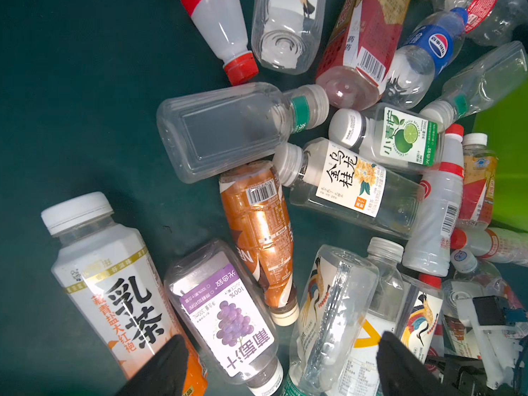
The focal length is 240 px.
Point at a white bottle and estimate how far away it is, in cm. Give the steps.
Position in the image: (428, 246)
Opposite edges: (424, 272), (451, 125)
Span in pixels = sqrt((451 - 424)^2 + (272 - 125)^2) = 149 px
Actual span ≈ 19.2 cm
Depth = focal length * actual span / span in pixels = 240 * 19.2 / 149 = 30.9 cm
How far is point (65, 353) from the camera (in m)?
0.209
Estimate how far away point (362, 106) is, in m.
0.267
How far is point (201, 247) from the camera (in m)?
0.241
